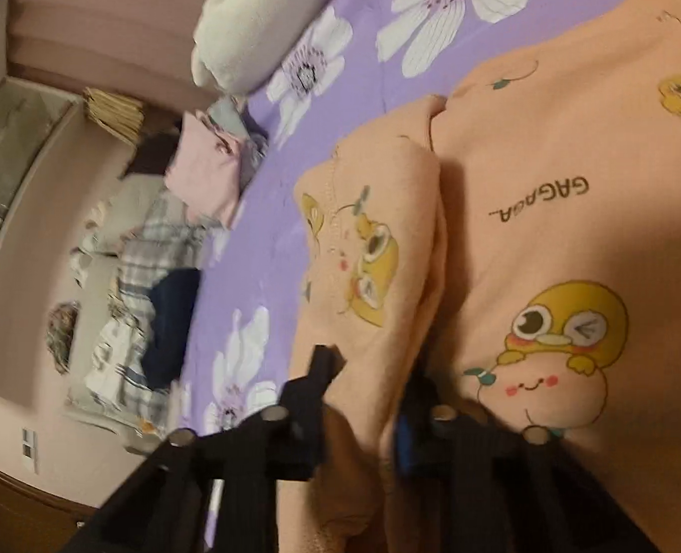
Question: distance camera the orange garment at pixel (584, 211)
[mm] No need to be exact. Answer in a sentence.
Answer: The distance between the lens and the orange garment at pixel (584, 211) is 60 millimeters.

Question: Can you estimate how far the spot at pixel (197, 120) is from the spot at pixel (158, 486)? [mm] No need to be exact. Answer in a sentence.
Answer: From the spot at pixel (158, 486) to the spot at pixel (197, 120) it is 631 millimeters.

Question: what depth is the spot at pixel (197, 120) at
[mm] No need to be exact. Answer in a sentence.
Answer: The spot at pixel (197, 120) is at a depth of 510 millimeters.

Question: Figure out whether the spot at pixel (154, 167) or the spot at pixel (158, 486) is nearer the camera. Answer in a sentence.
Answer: Of the spot at pixel (158, 486) and the spot at pixel (154, 167), the shallower in depth is the spot at pixel (158, 486).

